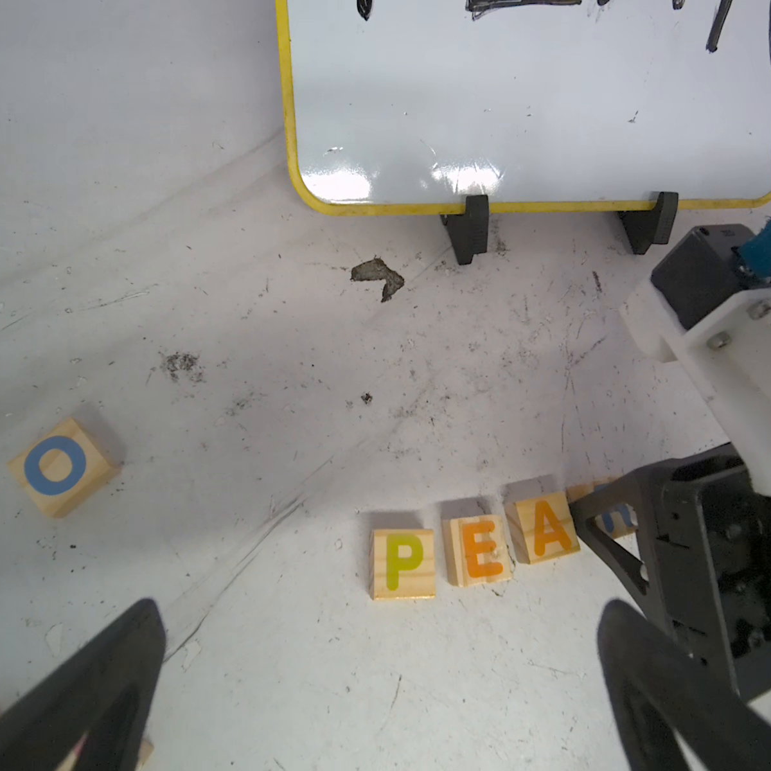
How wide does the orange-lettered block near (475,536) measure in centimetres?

3.2

